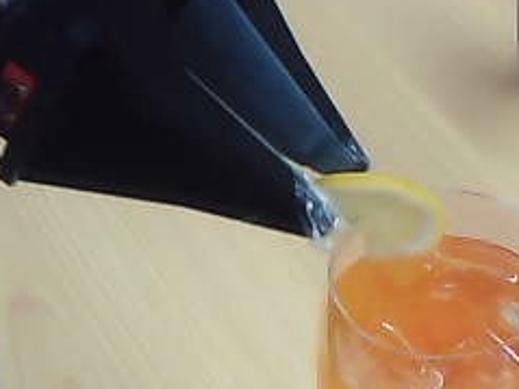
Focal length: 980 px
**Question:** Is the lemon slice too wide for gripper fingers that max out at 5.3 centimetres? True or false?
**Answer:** false

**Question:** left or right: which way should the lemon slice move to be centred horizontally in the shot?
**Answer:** left

